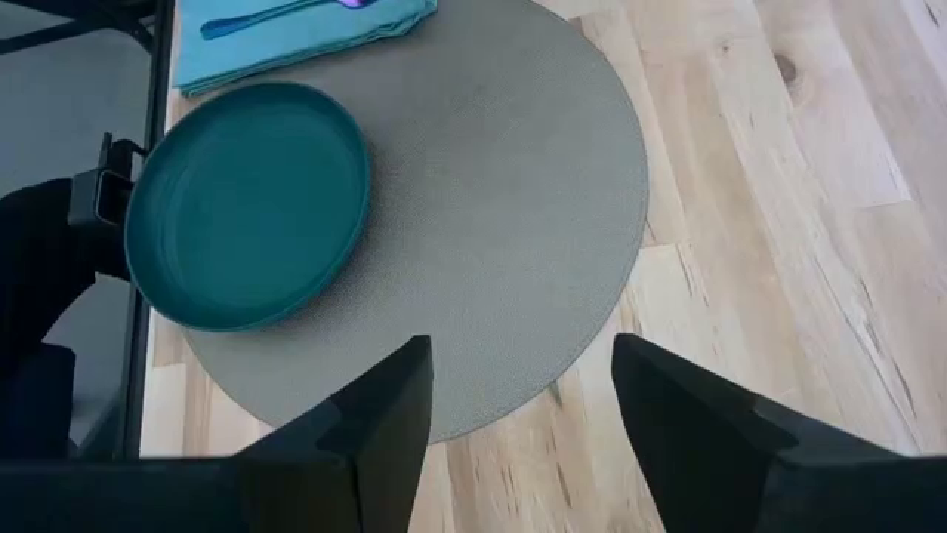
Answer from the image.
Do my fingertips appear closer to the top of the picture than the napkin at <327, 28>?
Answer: no
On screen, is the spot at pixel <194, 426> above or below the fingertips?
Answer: below
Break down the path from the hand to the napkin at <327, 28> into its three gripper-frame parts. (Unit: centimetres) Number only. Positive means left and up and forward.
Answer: [+13.6, +10.5, +34.8]
